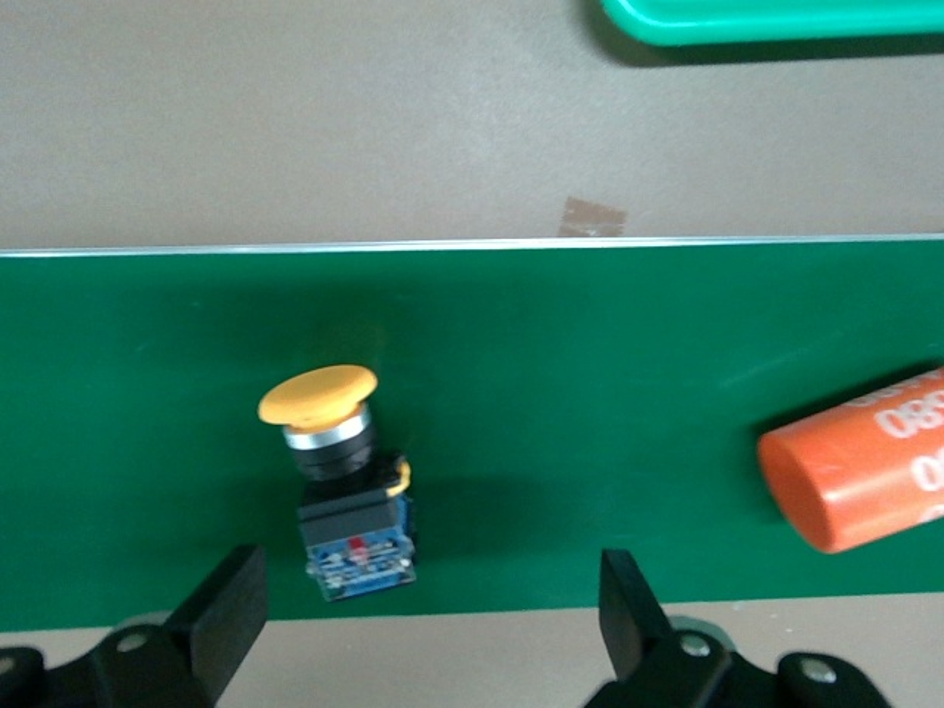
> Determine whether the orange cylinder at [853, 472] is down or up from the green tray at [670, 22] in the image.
down
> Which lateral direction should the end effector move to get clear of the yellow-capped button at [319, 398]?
right
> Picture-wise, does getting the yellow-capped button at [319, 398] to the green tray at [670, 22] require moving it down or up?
up
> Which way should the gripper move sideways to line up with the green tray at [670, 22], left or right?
right
